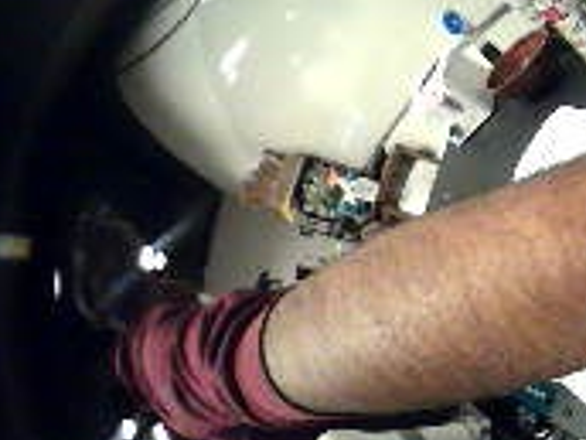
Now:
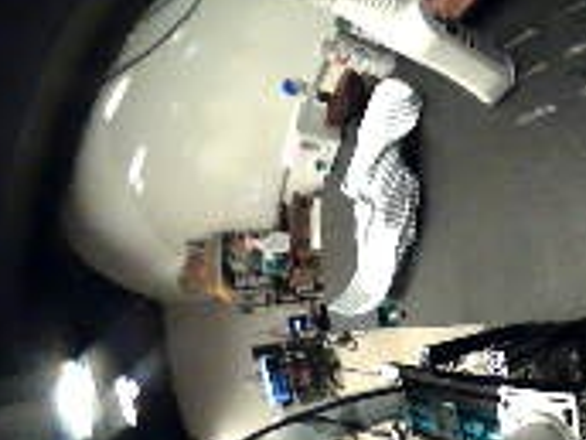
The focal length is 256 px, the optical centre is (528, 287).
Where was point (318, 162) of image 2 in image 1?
[455, 126]
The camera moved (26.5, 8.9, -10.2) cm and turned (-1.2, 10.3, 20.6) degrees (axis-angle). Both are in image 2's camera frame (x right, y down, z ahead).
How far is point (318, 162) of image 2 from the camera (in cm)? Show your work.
Match in image 1: (455, 126)
Lens distortion: too large to triangulate
Depth by eye ≈ 66.6 cm
